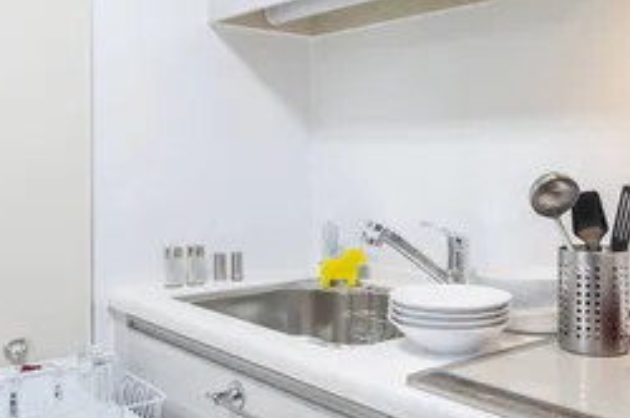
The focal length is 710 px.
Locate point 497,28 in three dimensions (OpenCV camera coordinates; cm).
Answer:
(43, -42, 163)

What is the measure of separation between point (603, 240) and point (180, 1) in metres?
1.28

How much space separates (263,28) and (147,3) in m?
0.35

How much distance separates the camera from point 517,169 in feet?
5.25

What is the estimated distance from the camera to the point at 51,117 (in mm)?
1755

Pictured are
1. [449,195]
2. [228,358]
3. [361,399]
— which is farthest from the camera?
[449,195]

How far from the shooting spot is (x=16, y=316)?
1.73m

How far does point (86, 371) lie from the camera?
5.66ft

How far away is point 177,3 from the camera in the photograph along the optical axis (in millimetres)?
1942

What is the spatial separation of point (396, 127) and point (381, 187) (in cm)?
17

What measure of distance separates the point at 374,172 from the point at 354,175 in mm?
84

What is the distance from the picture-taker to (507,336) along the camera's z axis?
1.31 m

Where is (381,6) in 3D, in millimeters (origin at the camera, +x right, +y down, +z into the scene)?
(182, -546, 1886)

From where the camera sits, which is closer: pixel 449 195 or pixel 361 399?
pixel 361 399

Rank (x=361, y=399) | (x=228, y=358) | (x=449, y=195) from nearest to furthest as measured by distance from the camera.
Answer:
(x=361, y=399) < (x=228, y=358) < (x=449, y=195)

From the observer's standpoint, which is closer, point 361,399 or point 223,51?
point 361,399

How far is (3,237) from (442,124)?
1102 millimetres

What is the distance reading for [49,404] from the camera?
1.67m

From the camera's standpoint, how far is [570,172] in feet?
4.89

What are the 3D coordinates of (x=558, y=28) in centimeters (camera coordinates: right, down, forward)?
(53, -39, 150)

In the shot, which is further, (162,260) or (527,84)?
(162,260)

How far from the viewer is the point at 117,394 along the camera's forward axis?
5.73 feet

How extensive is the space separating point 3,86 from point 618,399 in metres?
1.47
